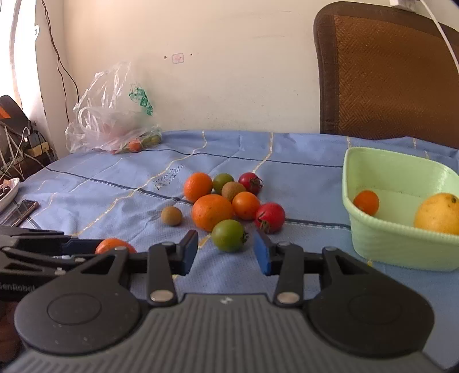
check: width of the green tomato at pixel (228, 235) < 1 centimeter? no
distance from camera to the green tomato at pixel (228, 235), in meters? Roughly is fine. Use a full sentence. The green tomato at pixel (228, 235) has a depth from the camera of 0.17 meters.
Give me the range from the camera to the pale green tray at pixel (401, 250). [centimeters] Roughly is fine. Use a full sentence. From the lens, the pale green tray at pixel (401, 250) is about 12 centimeters away.
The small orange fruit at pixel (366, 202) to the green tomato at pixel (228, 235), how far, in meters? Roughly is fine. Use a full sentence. Measured point to point, the small orange fruit at pixel (366, 202) and the green tomato at pixel (228, 235) are 0.14 meters apart.
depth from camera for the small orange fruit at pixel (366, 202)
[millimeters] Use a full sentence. The small orange fruit at pixel (366, 202) sits 178 millimeters from the camera.
